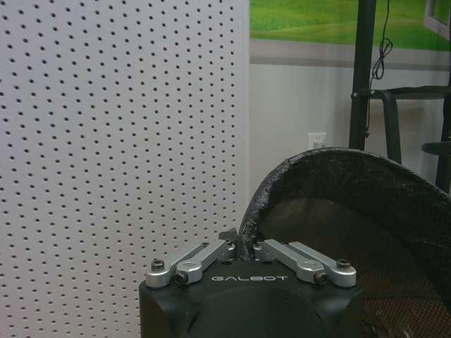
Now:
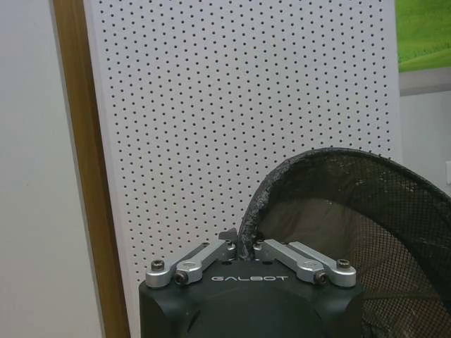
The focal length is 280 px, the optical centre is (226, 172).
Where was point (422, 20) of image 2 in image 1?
out of view
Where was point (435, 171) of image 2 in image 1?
[299, 142]
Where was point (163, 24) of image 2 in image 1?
out of view
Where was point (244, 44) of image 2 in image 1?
out of view
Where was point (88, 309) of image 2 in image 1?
out of view
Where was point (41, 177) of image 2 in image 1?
out of view
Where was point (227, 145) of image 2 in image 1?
[13, 62]
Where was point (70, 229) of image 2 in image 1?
out of view
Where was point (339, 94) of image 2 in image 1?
[175, 18]
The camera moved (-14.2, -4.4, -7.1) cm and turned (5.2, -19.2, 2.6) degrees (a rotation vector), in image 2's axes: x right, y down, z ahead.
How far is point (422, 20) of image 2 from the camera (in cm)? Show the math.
Match in image 1: out of view, so can't triangulate
Depth ≈ 96.4 cm
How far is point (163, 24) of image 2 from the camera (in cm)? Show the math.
Match in image 1: out of view, so can't triangulate
Depth ≈ 47.4 cm
